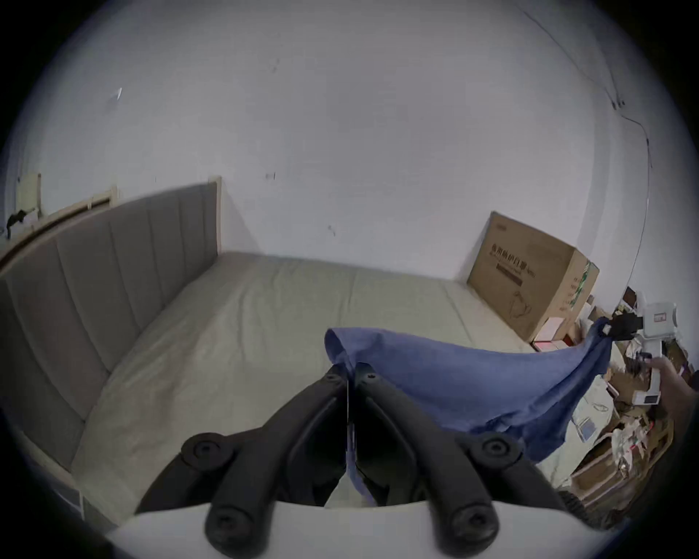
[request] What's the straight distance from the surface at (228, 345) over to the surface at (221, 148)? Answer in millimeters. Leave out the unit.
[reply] 897
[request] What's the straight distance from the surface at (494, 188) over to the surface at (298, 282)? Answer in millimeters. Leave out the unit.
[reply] 1216
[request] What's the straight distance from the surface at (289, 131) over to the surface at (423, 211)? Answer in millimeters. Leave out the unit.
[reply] 767
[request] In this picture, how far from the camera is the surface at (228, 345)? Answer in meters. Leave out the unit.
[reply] 0.464
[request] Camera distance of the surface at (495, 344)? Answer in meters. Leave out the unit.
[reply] 0.670
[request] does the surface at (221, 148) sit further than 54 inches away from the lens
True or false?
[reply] False
